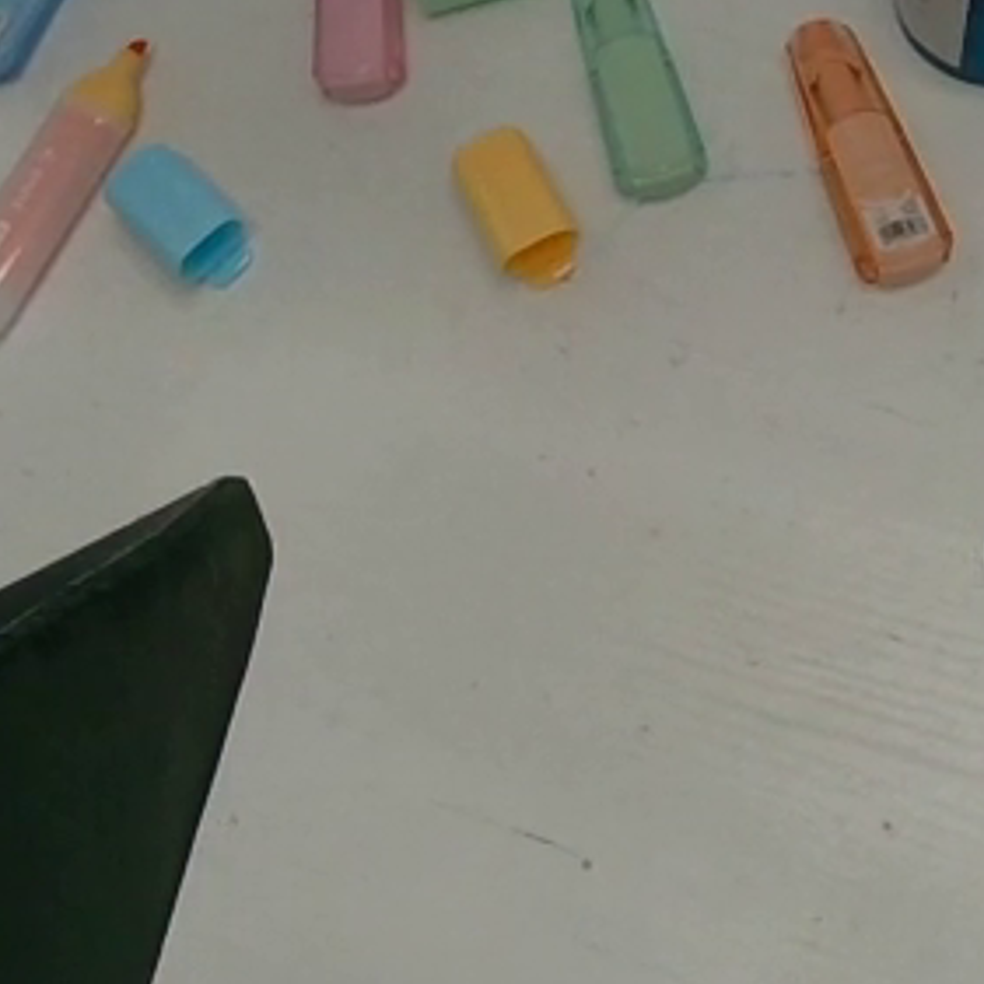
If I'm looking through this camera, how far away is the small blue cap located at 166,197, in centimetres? 39.0 cm
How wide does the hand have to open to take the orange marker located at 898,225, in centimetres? 2.6 cm
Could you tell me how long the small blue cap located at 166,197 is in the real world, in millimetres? 48 mm
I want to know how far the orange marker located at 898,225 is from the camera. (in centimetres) 36.9 cm
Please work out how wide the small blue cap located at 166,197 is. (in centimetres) 2.6 cm
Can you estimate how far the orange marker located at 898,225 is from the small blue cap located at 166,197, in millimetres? 207 mm
